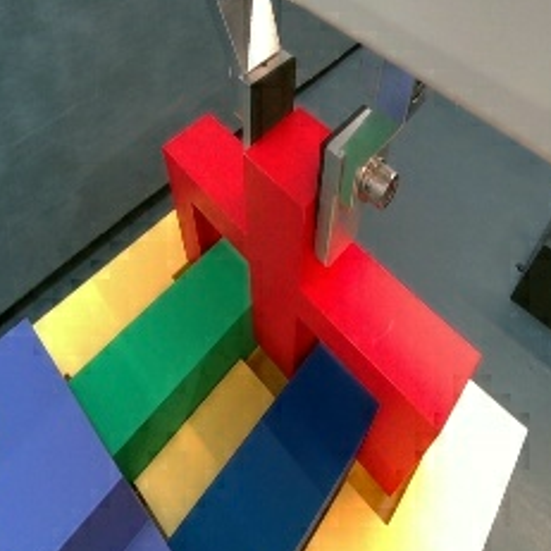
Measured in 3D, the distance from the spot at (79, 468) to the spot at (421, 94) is twelve centimetres.
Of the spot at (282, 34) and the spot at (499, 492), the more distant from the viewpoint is the spot at (282, 34).
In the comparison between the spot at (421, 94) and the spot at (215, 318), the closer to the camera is the spot at (421, 94).
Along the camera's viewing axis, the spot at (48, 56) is twenty-nine centimetres out.
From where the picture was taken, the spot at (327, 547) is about sixteen centimetres away.
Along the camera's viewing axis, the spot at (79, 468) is ten centimetres out.
